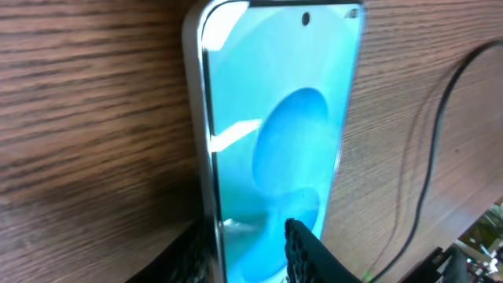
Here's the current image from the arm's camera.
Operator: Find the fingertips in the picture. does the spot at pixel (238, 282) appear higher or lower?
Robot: lower
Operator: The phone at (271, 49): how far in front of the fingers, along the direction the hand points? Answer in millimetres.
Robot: 7
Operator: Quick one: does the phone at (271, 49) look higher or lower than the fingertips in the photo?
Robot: higher
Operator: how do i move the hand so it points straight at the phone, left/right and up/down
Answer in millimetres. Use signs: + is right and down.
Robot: [7, -64]
